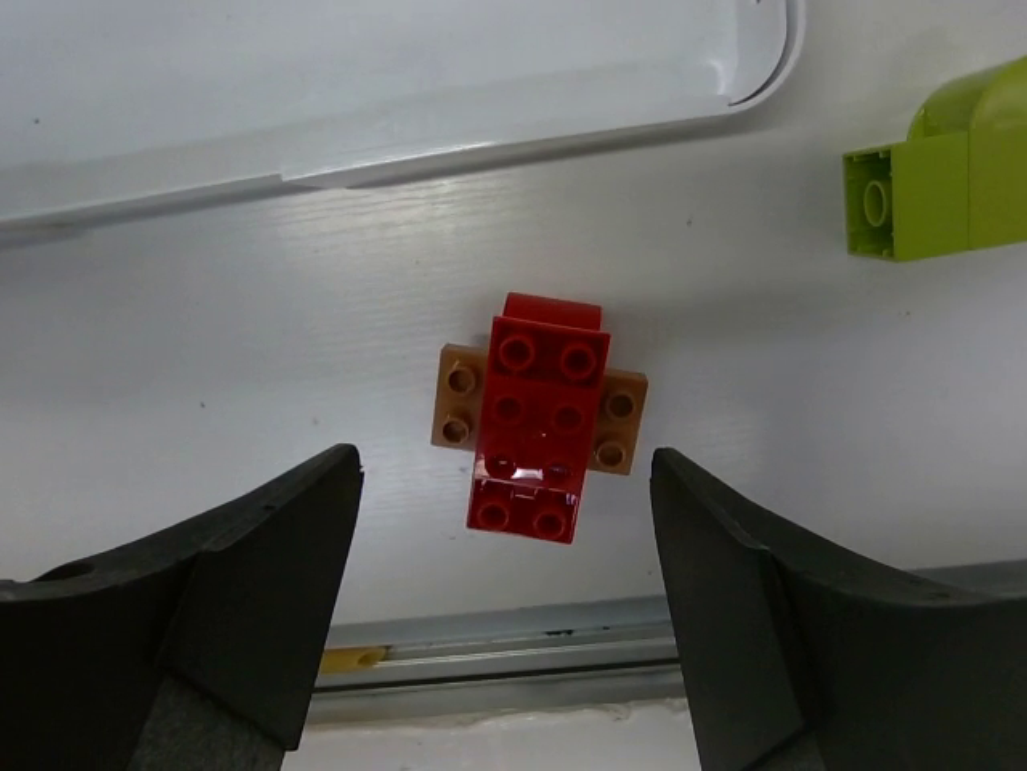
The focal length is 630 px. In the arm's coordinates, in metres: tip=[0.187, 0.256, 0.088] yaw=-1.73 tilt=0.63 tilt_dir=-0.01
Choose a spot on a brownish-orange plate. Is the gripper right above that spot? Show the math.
Brownish-orange plate: pixel (459, 402)
Where the gripper would land: (519, 421)
Error right in the picture: about -0.019 m
Error up in the picture: about 0.001 m
Picture right, in the arm's axes = (cos(yaw), sin(yaw)) = (cos(-1.73), sin(-1.73)) = (-0.159, -0.987)
Picture up, in the arm's axes = (-sin(yaw), cos(yaw)) = (0.987, -0.159)
Move = error right * picture right + error up * picture up = -0.019 * (-0.159, -0.987) + 0.001 * (0.987, -0.159) = (0.004, 0.019) m
New position = tip + move = (0.187, 0.256) + (0.004, 0.019) = (0.191, 0.275) m
Distance to move = sqrt(0.004^2 + 0.019^2) = 0.019 m
Lined up (within 0.02 m)? 0.019 < 0.02, so yes
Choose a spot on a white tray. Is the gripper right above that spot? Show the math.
White tray: pixel (482, 153)
Where the gripper would land: (519, 421)
Error right in the picture: about -0.016 m
Error up in the picture: about 0.075 m
Picture right, in the arm's axes = (cos(yaw), sin(yaw)) = (cos(-1.73), sin(-1.73)) = (-0.159, -0.987)
Picture up, in the arm's axes = (-sin(yaw), cos(yaw)) = (0.987, -0.159)
Move = error right * picture right + error up * picture up = -0.016 * (-0.159, -0.987) + 0.075 * (0.987, -0.159) = (0.077, 0.004) m
New position = tip + move = (0.187, 0.256) + (0.077, 0.004) = (0.264, 0.260) m
Distance to move = sqrt(0.077^2 + 0.004^2) = 0.077 m
Lined up (within 0.02 m)? 0.077 >= 0.02, so no
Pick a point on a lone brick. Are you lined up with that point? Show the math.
Lone brick: pixel (941, 169)
Where the gripper would land: (519, 421)
Error right in the picture: about 0.111 m
Error up in the picture: about 0.070 m
Picture right, in the arm's axes = (cos(yaw), sin(yaw)) = (cos(-1.73), sin(-1.73)) = (-0.159, -0.987)
Picture up, in the arm's axes = (-sin(yaw), cos(yaw)) = (0.987, -0.159)
Move = error right * picture right + error up * picture up = 0.111 * (-0.159, -0.987) + 0.070 * (0.987, -0.159) = (0.051, -0.121) m
New position = tip + move = (0.187, 0.256) + (0.051, -0.121) = (0.238, 0.135) m
Distance to move = sqrt(0.051^2 + (-0.121)^2) = 0.131 m
Lined up (within 0.02 m)? 0.131 >= 0.02, so no
